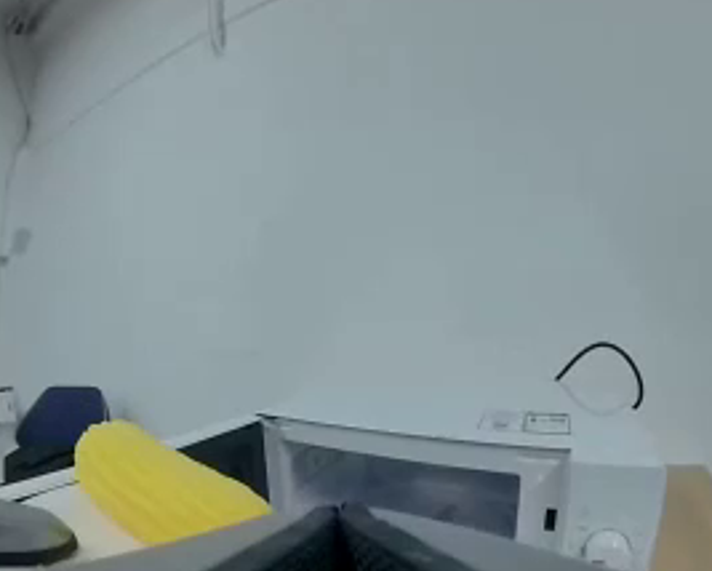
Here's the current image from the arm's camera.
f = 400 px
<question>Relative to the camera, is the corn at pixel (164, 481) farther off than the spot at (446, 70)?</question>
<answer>No</answer>
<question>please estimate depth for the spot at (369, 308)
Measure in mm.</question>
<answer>969</answer>
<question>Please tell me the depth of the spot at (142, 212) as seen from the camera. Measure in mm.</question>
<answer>1351</answer>
